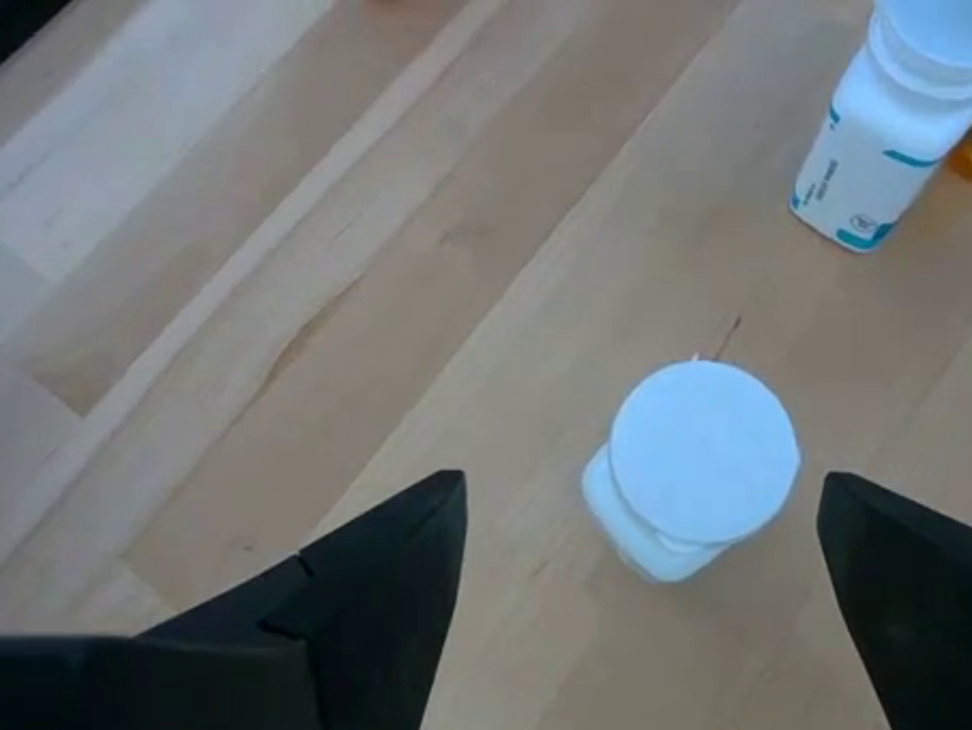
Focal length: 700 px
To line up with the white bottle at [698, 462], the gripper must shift right.
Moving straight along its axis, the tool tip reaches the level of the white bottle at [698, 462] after 3.5 centimeters.
